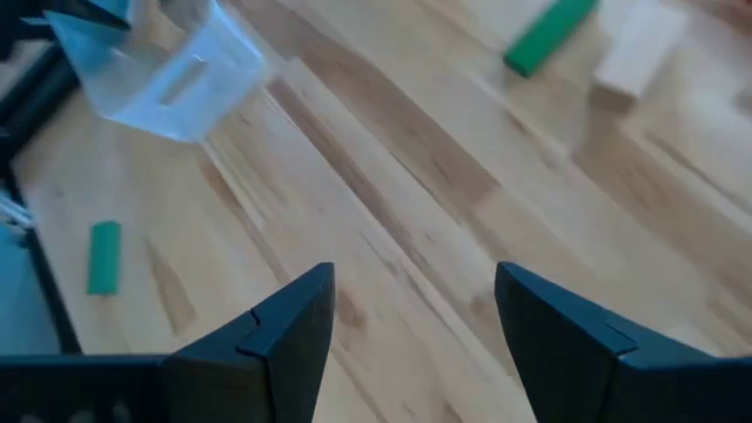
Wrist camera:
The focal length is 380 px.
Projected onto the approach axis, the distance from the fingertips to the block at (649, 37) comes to 16.9cm.
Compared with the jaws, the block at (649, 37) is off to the right.
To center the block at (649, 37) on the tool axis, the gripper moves 15.9cm to the right and 7.6cm up.
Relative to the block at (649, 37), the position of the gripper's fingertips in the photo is lower.
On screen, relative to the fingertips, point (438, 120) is higher.
